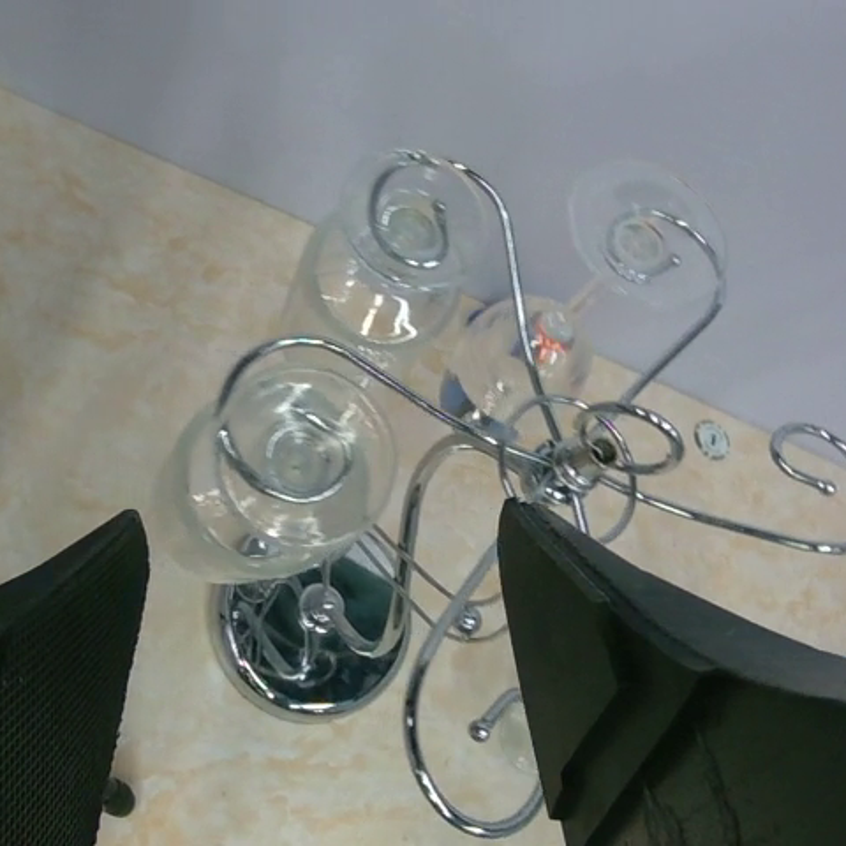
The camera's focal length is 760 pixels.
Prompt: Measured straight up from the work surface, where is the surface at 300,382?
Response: 33.0cm.

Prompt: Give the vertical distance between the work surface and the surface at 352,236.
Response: 32.7cm.

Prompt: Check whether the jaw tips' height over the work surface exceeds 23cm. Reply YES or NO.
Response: YES.

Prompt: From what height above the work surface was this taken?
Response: 53.6cm.

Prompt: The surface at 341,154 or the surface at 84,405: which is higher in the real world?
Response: The surface at 341,154.

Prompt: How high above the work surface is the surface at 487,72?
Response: 20.8cm.

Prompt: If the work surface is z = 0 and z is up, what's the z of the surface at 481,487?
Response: 0.0cm.

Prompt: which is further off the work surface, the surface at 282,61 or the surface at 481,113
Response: The surface at 481,113.

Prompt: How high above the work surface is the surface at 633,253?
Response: 33.5cm.

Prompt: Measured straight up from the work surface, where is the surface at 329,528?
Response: 32.3cm.

